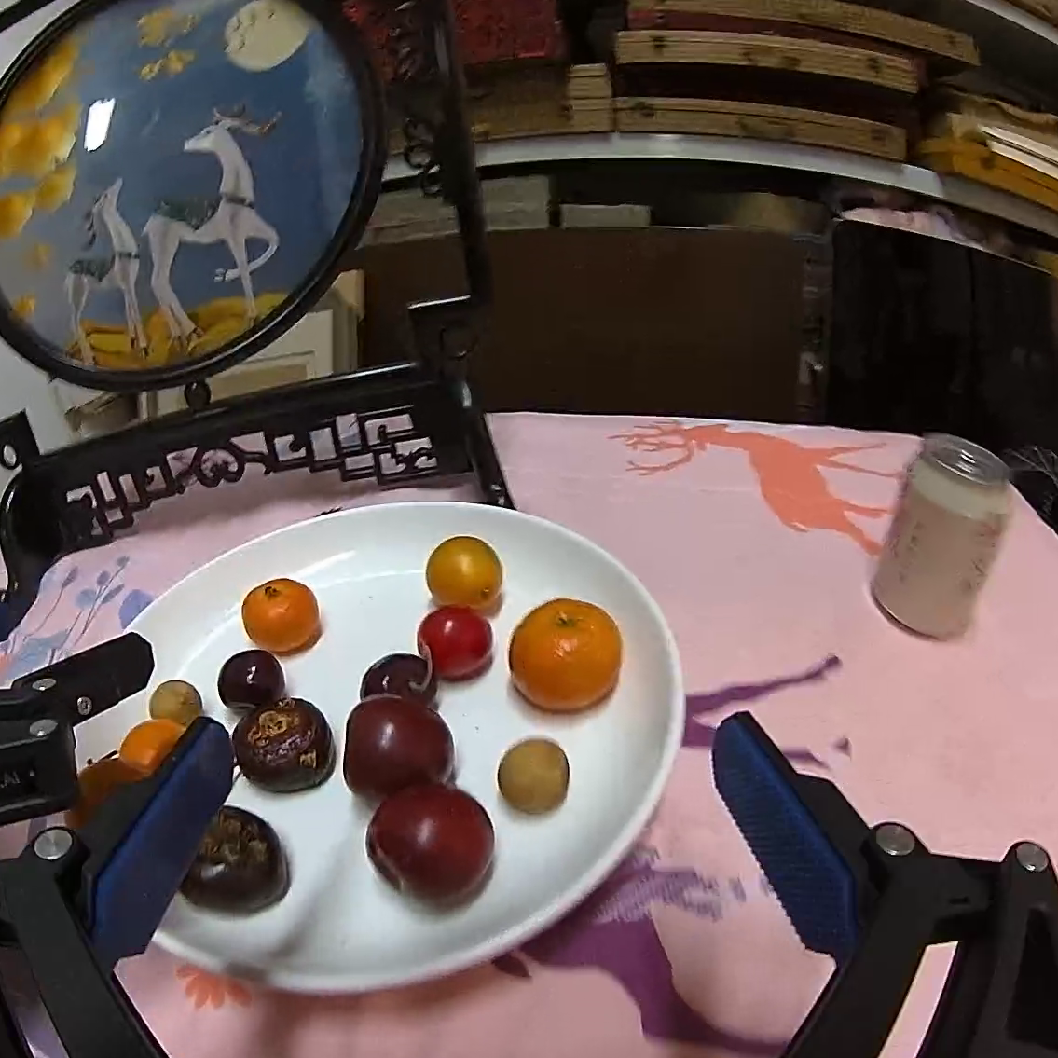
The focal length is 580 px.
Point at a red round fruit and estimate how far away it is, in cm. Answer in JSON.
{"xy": [456, 636], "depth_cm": 23.4}
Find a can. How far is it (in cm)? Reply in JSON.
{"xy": [948, 526], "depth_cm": 19.8}
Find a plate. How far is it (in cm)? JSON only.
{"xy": [342, 929], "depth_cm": 15.1}
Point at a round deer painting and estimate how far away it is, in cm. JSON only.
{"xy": [166, 172], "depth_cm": 25.9}
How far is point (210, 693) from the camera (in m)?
0.249
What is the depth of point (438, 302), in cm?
33.4
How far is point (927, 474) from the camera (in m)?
0.207
